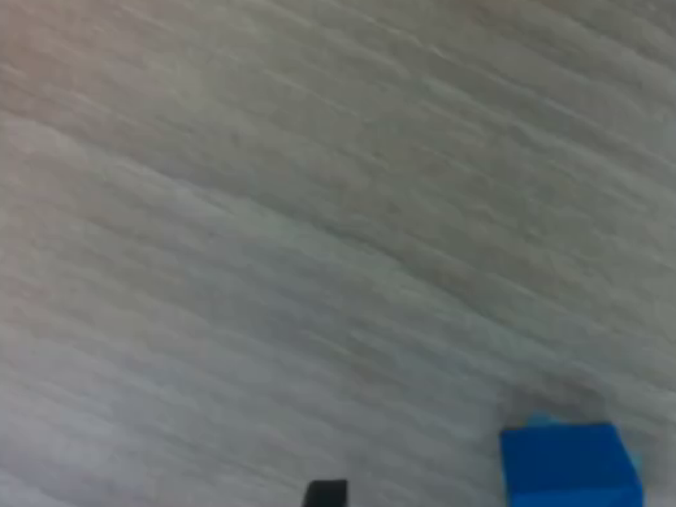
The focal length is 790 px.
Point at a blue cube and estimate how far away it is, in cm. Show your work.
Pixel: (573, 482)
Edges: (506, 479), (638, 479)
Size in the image = 638 - 506 = 132 px
Physical size ~ 2.5 cm
Distance = focal length * physical size / size in the image = 790 * 2.5 / 132 = 15.0 cm
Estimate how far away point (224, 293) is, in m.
0.172
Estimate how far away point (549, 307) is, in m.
0.171
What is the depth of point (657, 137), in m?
0.162
